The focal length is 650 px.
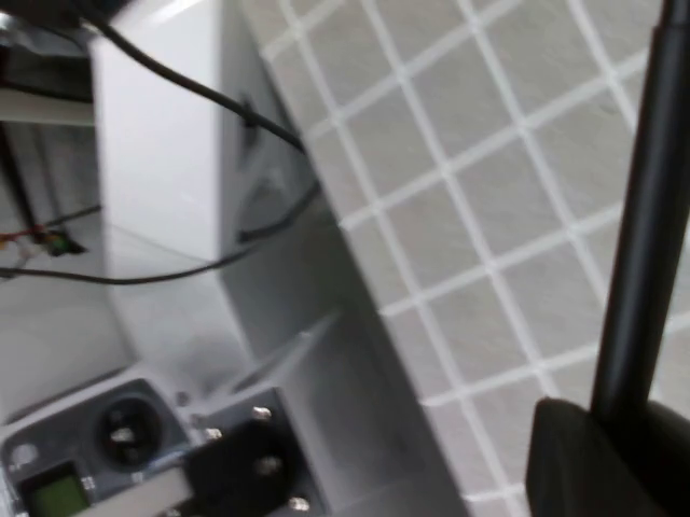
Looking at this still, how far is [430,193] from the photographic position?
354 mm

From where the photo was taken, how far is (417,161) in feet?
1.163

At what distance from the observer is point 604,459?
91mm

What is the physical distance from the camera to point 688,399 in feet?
0.991

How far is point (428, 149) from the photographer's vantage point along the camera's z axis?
1.151ft

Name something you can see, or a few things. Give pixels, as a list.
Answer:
- white box (162, 140)

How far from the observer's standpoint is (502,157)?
33.4 centimetres

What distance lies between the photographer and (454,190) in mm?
348
